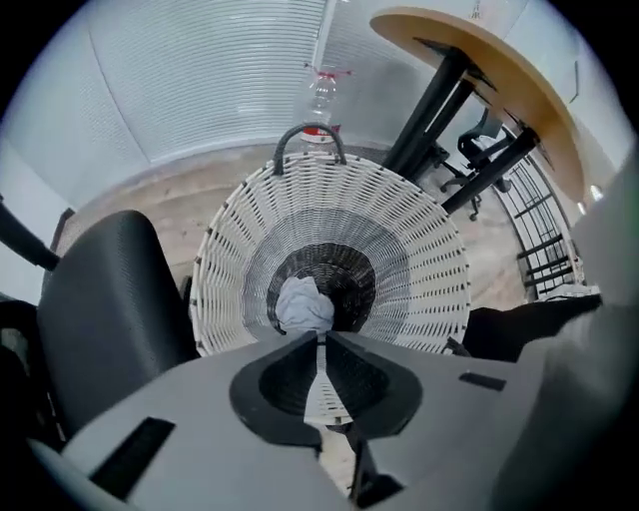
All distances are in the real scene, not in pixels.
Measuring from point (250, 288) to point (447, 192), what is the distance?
1581mm

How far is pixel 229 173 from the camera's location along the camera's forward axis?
689 mm

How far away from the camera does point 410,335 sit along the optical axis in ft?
0.800

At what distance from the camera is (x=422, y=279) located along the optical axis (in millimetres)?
305

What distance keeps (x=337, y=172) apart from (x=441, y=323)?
32.9cm

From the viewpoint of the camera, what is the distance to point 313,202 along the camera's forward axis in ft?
1.076

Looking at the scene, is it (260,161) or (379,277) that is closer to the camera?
(379,277)

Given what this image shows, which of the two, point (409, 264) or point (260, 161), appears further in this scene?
point (260, 161)

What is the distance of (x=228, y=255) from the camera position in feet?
0.643

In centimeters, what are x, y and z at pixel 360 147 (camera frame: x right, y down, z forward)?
(30.3, -85.8, 98.3)

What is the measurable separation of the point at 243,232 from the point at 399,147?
2.258 feet

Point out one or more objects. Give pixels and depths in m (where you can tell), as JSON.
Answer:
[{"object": "basket", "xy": [419, 259], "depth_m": 0.329}, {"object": "water bottle", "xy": [320, 95]}, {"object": "garment", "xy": [304, 305], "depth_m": 0.436}]

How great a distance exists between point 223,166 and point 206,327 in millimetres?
939

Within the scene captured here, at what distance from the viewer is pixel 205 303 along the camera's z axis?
143 mm

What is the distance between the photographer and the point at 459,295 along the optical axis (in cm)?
20.4

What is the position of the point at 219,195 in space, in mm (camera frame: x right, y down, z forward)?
(-504, -317, 631)

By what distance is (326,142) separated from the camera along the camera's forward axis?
671 mm

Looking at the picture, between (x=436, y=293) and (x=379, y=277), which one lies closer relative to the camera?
(x=436, y=293)
